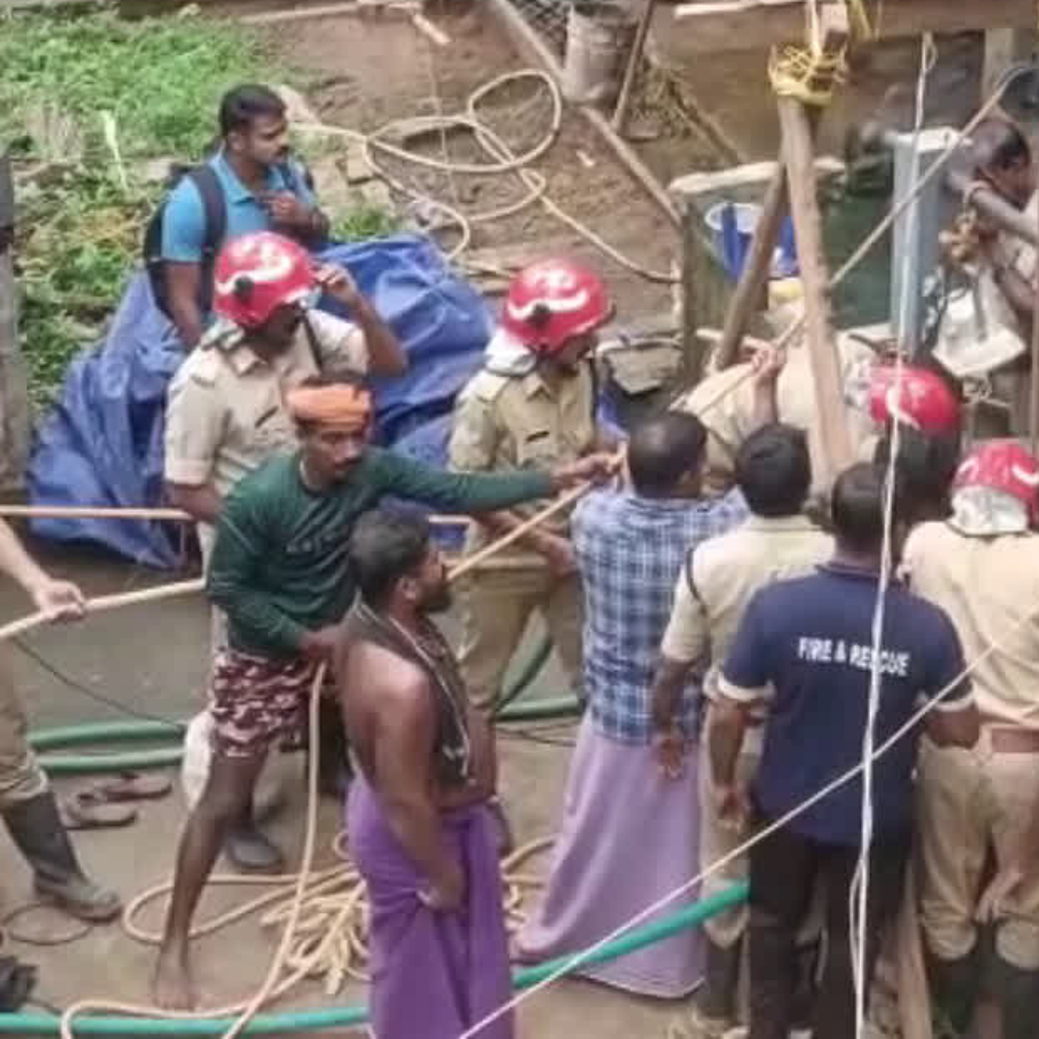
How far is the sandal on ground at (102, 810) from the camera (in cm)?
838.3
